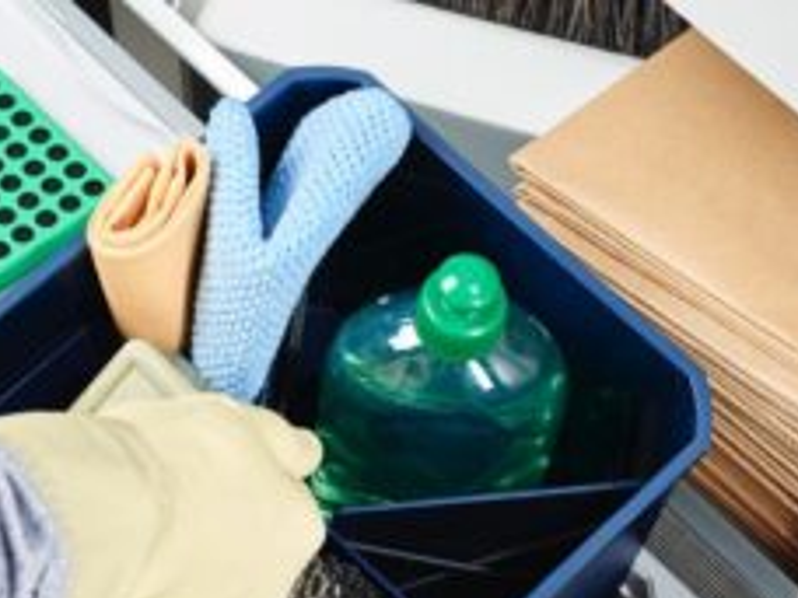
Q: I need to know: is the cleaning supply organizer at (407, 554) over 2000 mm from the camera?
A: no
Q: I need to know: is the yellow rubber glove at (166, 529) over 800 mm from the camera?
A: yes
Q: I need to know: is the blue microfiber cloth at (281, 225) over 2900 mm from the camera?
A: no
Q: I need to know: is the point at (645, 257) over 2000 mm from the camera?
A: no
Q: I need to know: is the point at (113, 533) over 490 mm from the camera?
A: yes
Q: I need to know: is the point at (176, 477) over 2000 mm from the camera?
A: no
